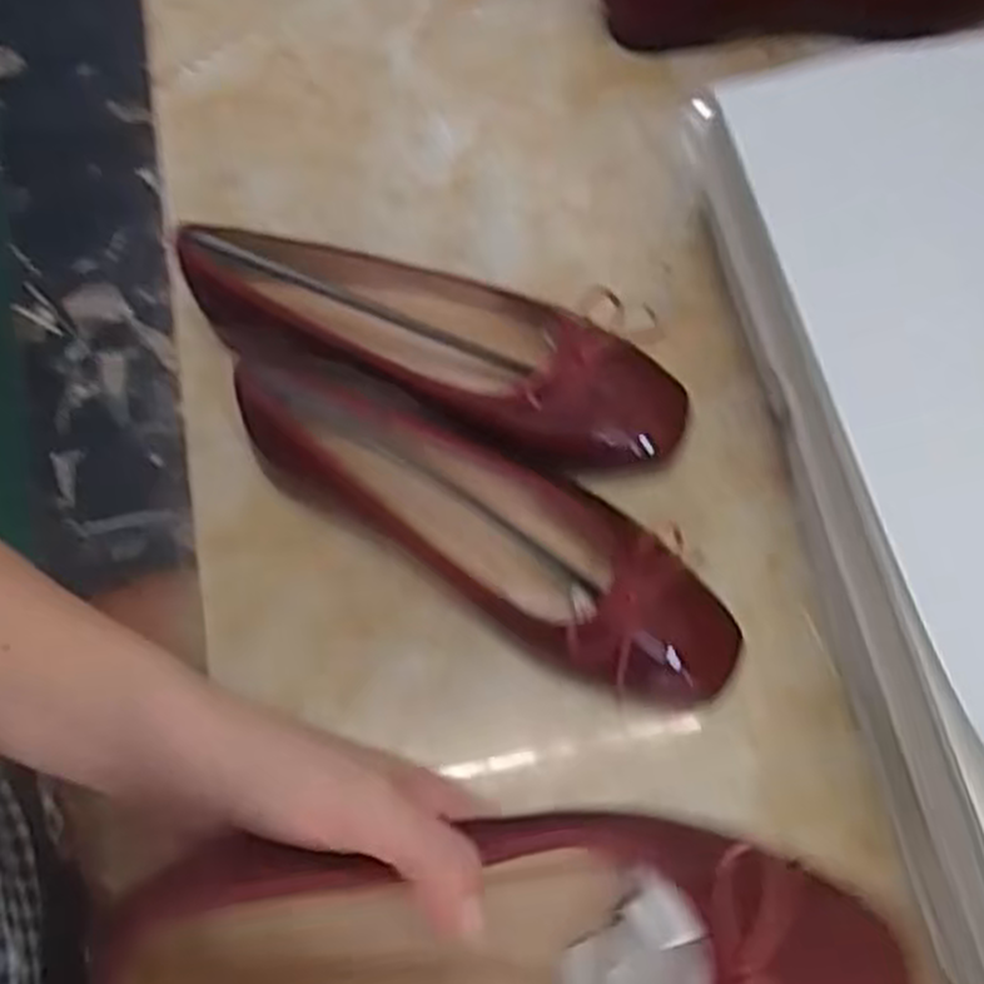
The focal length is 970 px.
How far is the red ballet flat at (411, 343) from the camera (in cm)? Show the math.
Edge pixels: (177, 244), (684, 435)
True size ≈ 25.1 cm
Apparent size = sqrt((684 - 177)^2 + (435 - 244)^2) = 542 px
Distance = focal length * true size / apparent size = 970 * 25.1 / 542 = 44.9 cm
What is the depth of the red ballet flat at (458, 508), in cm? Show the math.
Edge pixels: (237, 367), (729, 680)
True size ≈ 25.6 cm
Apparent size = sqrt((729 - 237)^2 + (680 - 367)^2) = 583 px
Distance = focal length * true size / apparent size = 970 * 25.6 / 583 = 42.6 cm
